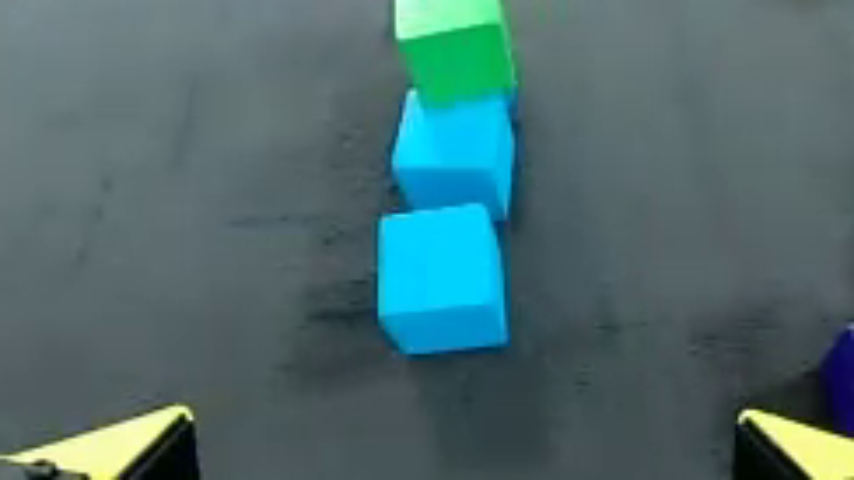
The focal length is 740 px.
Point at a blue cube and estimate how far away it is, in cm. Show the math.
Pixel: (439, 257)
Edges: (379, 287), (501, 273)
Size in pixels = √((501 − 379)² + (287 − 273)²) = 123 px
Physical size ≈ 3.2 cm
Depth = focal length × physical size ÷ size in pixels = 740 × 3.2 ÷ 123 = 19.3 cm
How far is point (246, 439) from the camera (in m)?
0.201
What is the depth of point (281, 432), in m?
0.200
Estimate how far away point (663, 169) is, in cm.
22.8
